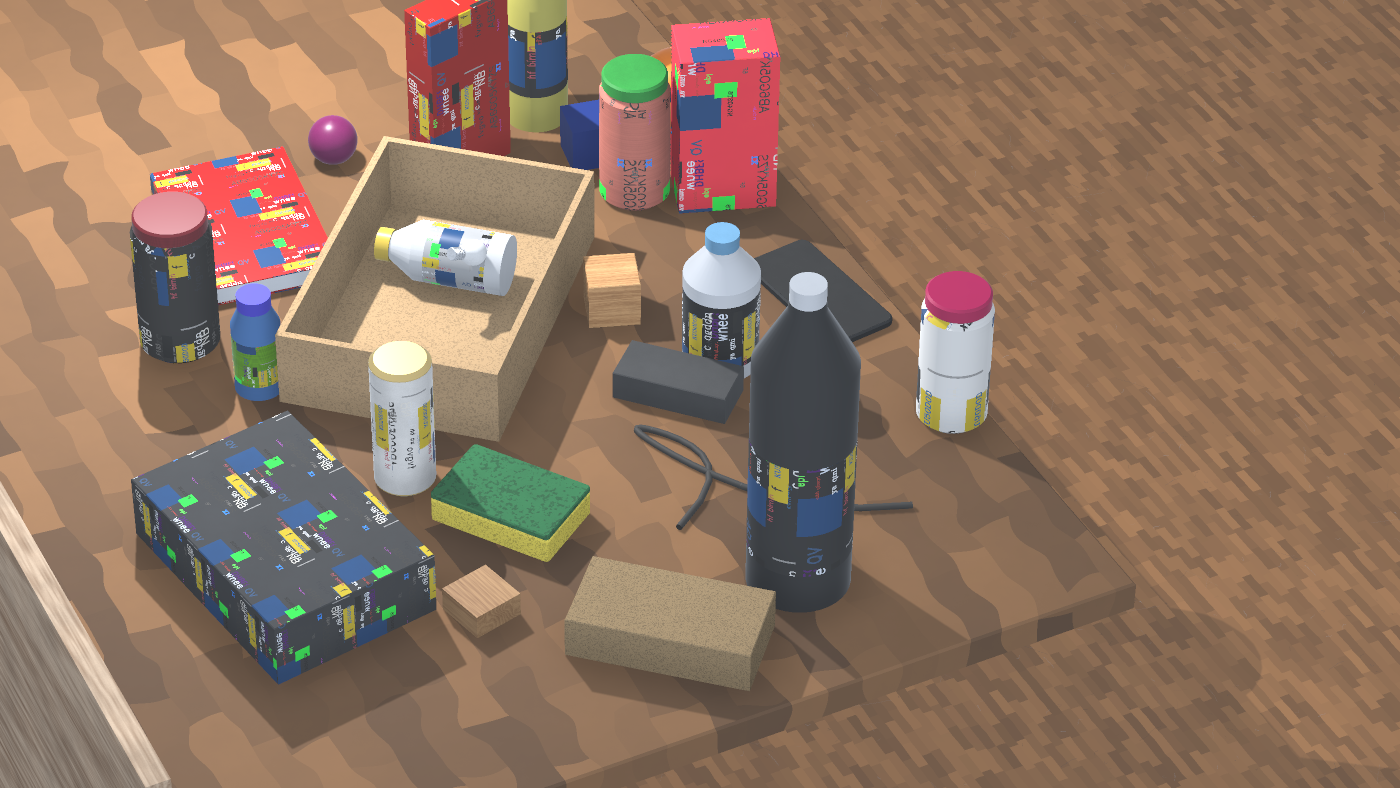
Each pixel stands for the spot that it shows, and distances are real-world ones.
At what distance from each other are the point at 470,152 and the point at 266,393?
320 millimetres

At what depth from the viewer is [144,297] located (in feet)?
11.949

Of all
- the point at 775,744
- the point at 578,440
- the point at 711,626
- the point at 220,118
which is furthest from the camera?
the point at 775,744

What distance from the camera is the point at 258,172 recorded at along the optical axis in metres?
3.870

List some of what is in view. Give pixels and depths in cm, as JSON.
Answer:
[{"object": "box", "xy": [459, 74], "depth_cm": 382.4}]

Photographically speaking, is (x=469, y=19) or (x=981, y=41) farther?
(x=981, y=41)

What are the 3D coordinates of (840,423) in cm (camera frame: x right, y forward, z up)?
(11.2, 332.9, -2.3)

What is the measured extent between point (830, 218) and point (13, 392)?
1538 mm

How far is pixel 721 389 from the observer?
362.2 centimetres

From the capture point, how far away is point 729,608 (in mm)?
3391

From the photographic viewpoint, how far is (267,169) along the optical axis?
387.4 cm

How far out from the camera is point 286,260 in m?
3.769

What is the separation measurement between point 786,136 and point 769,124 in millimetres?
1295

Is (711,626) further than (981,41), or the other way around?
(981,41)

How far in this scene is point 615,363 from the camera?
3692 mm

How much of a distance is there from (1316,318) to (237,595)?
1.844m

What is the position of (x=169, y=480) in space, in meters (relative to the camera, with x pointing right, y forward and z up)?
(-0.441, 3.470, -0.072)

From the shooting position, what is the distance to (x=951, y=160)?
5.067 meters
